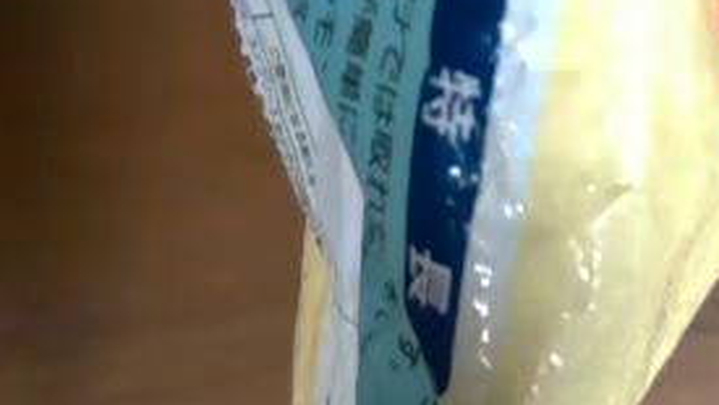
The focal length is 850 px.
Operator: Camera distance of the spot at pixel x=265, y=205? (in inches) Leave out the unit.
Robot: 11.3
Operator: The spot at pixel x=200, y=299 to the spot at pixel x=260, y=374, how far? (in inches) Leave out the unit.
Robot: 1.2
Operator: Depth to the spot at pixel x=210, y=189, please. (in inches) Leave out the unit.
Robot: 11.4
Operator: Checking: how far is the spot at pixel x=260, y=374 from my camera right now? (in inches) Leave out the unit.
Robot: 11.2
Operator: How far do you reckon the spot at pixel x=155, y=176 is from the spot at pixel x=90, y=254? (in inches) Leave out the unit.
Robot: 1.3
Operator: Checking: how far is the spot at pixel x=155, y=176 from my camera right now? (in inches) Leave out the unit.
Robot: 11.4
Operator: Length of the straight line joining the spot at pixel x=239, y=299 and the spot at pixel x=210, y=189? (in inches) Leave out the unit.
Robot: 1.5
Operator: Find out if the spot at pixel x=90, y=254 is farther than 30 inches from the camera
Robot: No
